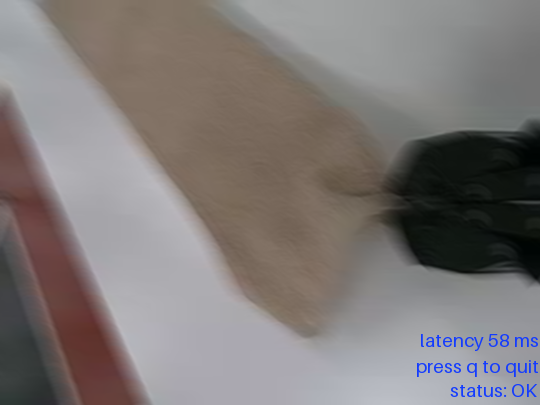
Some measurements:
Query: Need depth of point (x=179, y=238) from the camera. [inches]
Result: Around 15.2 inches.
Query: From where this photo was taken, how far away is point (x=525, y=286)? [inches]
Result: Point (x=525, y=286) sits about 7.9 inches away.
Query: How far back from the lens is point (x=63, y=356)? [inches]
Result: Looks like 99.5 inches.
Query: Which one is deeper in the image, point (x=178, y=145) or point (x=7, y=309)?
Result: Point (x=7, y=309) sits farther back.
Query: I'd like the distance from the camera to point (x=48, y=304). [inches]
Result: 103.8 inches or so.
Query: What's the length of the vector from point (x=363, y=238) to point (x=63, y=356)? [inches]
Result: They're about 115.0 inches apart.
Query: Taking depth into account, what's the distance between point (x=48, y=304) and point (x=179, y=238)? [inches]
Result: Around 110.5 inches.
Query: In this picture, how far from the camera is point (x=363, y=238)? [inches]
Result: Estimated at 10.2 inches.
